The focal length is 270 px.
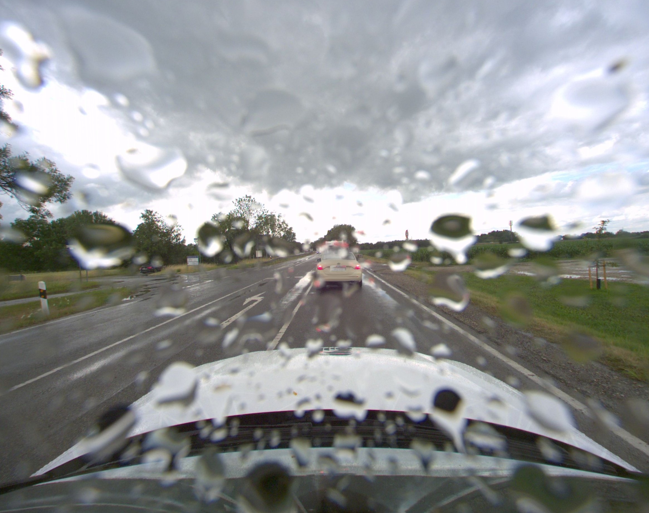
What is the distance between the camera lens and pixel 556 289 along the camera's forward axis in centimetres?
1099

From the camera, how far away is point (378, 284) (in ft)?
37.0

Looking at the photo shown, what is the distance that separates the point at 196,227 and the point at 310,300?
83.1 feet

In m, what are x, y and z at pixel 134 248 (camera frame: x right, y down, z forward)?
(-31.93, -1.34, 45.59)

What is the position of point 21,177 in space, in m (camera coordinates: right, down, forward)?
(-14.13, -3.64, 12.59)

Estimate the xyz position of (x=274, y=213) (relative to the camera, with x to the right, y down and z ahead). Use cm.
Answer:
(-943, -813, 5078)

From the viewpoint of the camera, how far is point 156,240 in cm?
4767

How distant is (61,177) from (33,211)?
2.05m

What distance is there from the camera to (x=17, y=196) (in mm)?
12658

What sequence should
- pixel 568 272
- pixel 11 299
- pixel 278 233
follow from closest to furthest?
pixel 11 299
pixel 568 272
pixel 278 233

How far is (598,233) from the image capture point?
33.6 feet

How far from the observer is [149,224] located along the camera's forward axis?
47.3 metres

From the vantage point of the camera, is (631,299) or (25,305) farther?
(25,305)

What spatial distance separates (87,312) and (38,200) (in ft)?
28.9

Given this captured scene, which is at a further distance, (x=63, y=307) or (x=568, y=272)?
(x=568, y=272)

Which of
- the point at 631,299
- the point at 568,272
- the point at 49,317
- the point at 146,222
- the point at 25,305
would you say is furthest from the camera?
the point at 146,222

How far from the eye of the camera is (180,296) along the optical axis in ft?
33.1

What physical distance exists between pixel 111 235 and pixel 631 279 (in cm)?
6897

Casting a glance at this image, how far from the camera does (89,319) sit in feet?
22.3

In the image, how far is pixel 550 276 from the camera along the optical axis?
15.2 m

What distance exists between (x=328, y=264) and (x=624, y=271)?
19.2 m

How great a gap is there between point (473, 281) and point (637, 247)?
34022mm

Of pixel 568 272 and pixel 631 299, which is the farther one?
pixel 568 272
